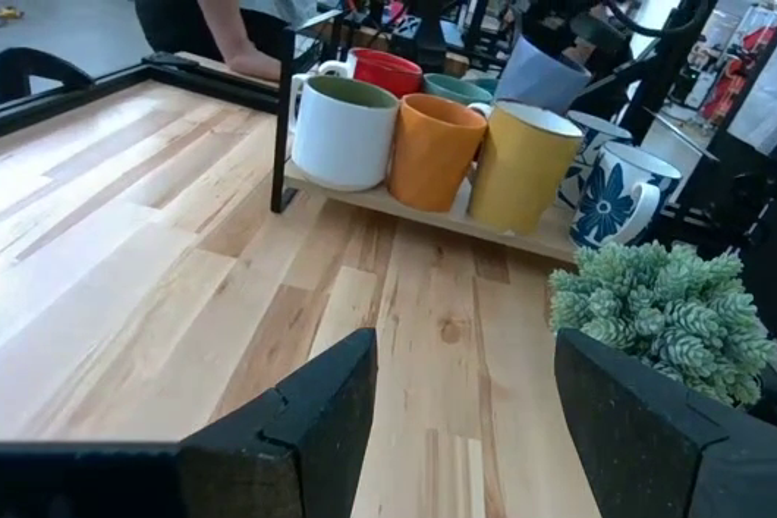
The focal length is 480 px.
Measured against the thin wooden tray at column 549, row 242, the red mug at column 373, row 66 falls to the left in the image.
Sliding the thin wooden tray at column 549, row 242 over to the orange mug at column 437, row 129 would move it in the image in this vertical direction: up.
The blue-grey mug at column 634, row 181 lies, in relation to the orange mug at column 437, row 129, on the right side of it in the image.
